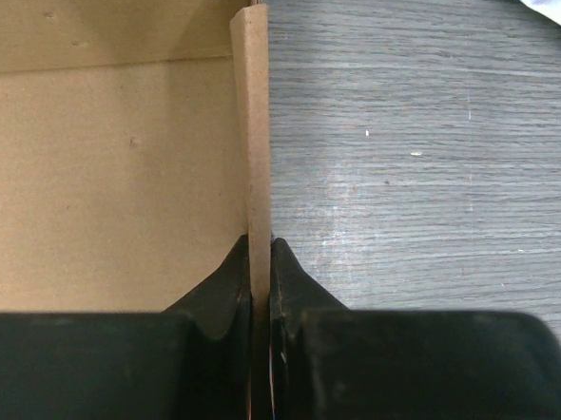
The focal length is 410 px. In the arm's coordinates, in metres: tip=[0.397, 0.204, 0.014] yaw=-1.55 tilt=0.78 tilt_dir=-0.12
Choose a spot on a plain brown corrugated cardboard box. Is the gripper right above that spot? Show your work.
Plain brown corrugated cardboard box: at (65, 151)
Going straight down, the gripper lands at: (259, 244)
Error right in the image ≈ -0.066 m
Error up in the image ≈ 0.034 m
Image right, in the arm's axes = (cos(yaw), sin(yaw)) = (cos(-1.55), sin(-1.55)) = (0.021, -1.000)
Image up, in the arm's axes = (-sin(yaw), cos(yaw)) = (1.000, 0.021)
Move = error right × image right + error up × image up = -0.066 × (0.021, -1.000) + 0.034 × (1.000, 0.021) = (0.033, 0.067) m
Target = tip + move = (0.397, 0.204) + (0.033, 0.067) = (0.430, 0.271) m
Length of the move = √(0.033² + 0.067²) = 0.075 m
Lined up (within 0.02 m)? 0.075 ≥ 0.02, so no
